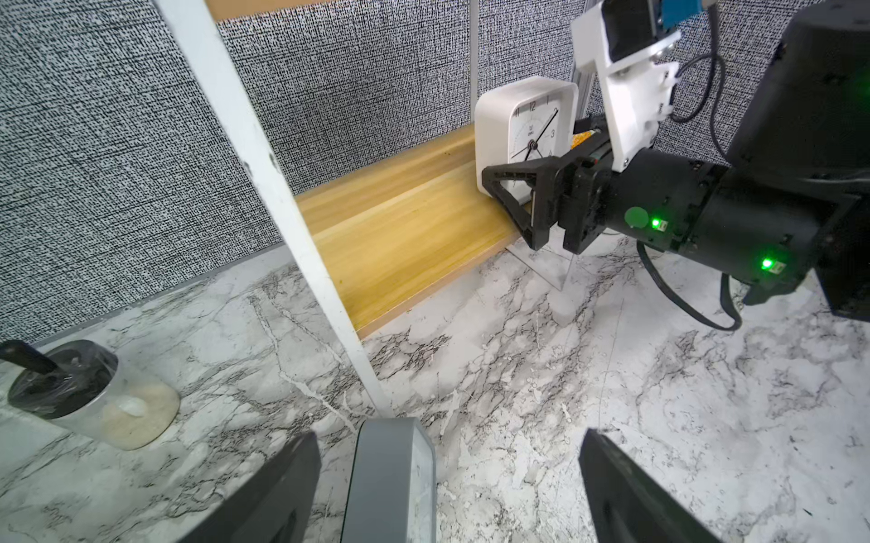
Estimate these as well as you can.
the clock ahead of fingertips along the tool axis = 22.0 centimeters
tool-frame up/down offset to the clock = Up 8.7 centimeters
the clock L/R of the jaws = Right
